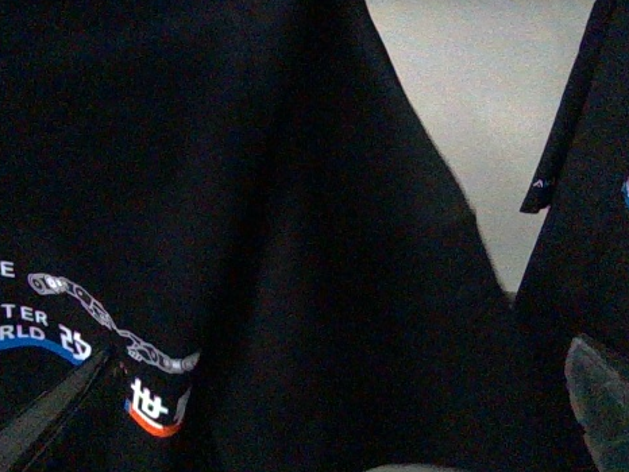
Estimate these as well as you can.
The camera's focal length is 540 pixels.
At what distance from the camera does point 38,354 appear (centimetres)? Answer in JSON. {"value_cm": 32.8}
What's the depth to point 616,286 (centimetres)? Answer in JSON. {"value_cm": 61.3}
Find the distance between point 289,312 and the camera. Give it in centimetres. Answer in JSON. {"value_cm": 22.2}
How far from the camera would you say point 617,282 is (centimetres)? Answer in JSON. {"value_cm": 61.0}
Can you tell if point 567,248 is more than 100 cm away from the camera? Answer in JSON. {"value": false}
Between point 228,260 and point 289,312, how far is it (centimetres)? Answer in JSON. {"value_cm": 3.5}
